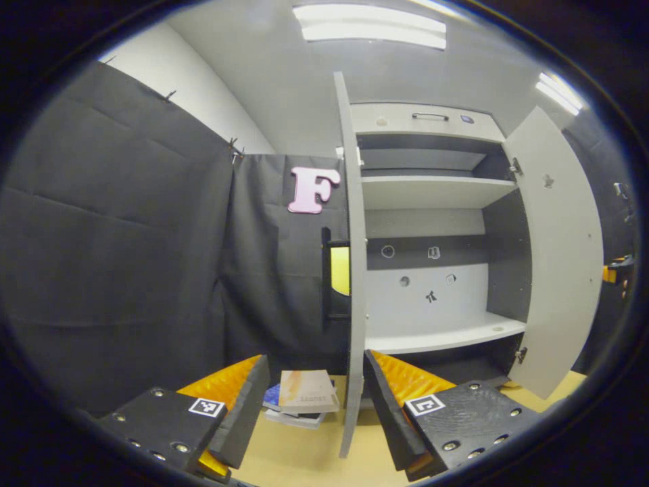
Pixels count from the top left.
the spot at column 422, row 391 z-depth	3.1 in
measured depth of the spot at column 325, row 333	37.3 in
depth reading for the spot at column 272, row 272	39.9 in
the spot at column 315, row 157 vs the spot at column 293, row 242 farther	the spot at column 315, row 157
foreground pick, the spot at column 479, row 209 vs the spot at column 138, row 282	the spot at column 138, row 282
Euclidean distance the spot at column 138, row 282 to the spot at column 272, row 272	24.4 in
